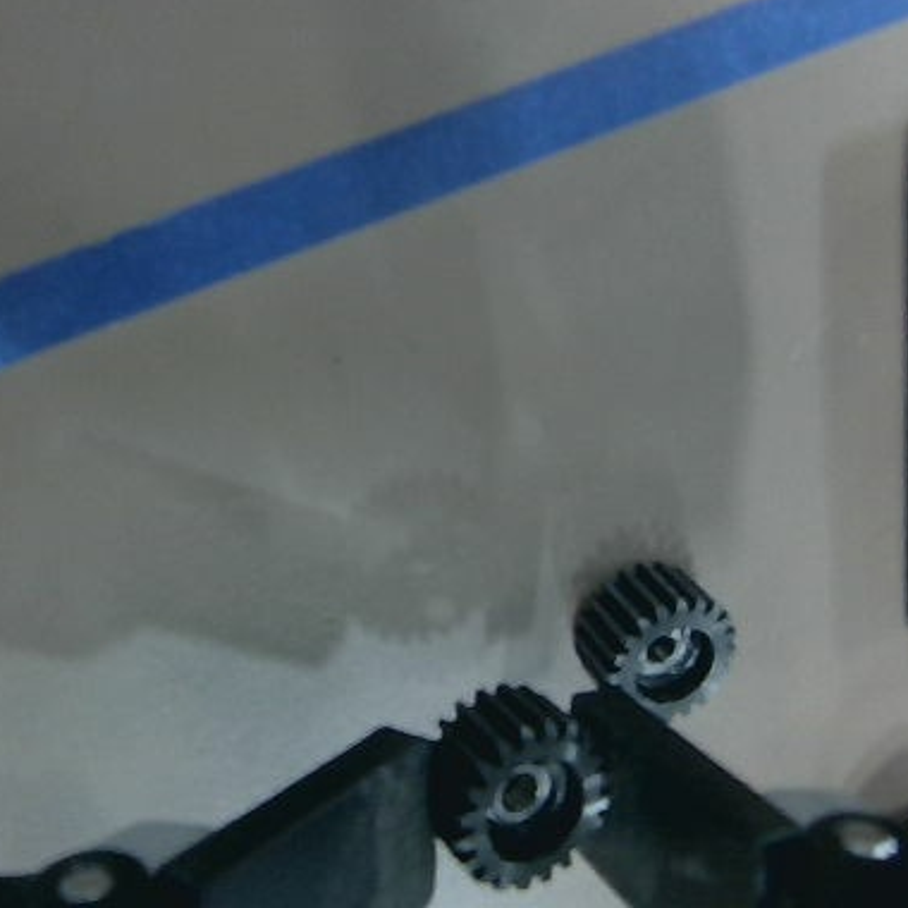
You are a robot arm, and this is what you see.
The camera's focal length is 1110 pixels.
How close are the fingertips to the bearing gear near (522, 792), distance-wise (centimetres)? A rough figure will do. 3 centimetres.
